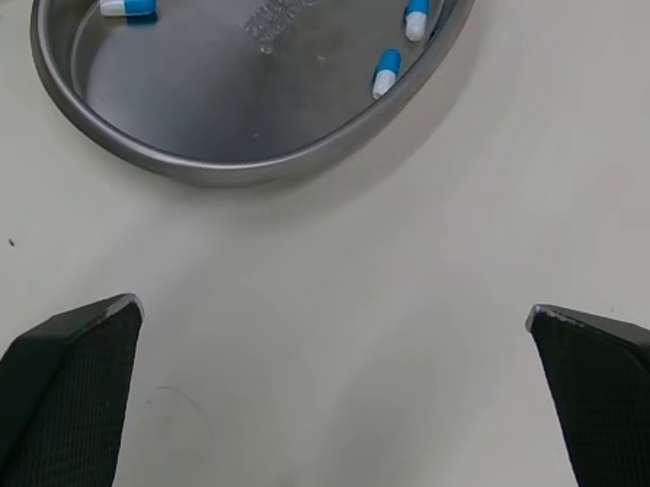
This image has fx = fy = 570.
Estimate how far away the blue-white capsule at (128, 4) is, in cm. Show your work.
Physical span ≈ 1.9 cm
Opposite edges: (99, 4), (156, 4)
Span in the image = 156 - 99 = 57 px
Depth = focal length * physical span / span in the image = 570 * 1.9 / 57 = 19.0 cm
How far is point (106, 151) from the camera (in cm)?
18.7
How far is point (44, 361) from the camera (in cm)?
6.9
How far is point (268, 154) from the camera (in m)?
0.19
